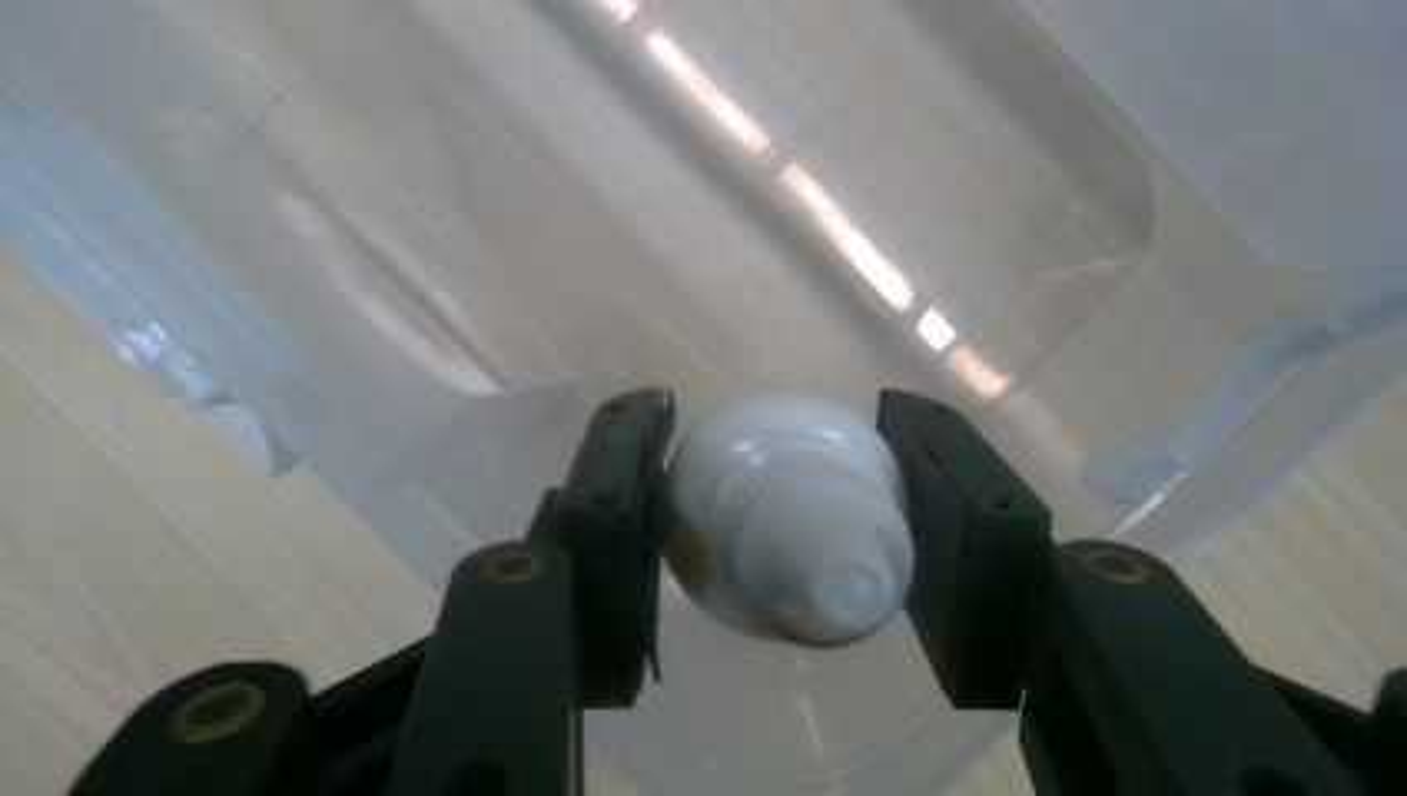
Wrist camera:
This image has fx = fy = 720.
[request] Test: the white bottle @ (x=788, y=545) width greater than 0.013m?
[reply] Yes
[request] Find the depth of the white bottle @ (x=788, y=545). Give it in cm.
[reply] 7.3cm
